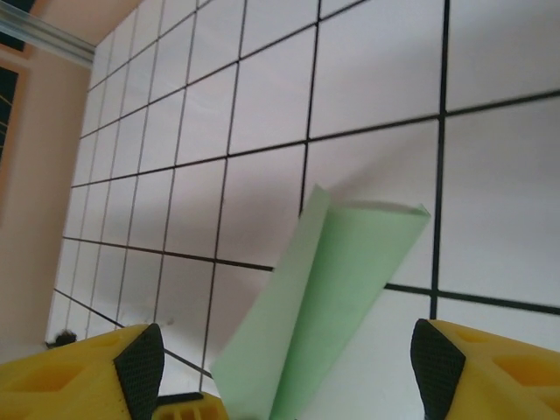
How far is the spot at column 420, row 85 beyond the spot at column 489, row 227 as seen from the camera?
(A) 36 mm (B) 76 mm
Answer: (A)
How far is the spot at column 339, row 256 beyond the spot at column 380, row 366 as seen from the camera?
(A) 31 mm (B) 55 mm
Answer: (A)
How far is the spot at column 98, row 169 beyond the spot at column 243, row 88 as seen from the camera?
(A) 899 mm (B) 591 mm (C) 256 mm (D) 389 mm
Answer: (C)
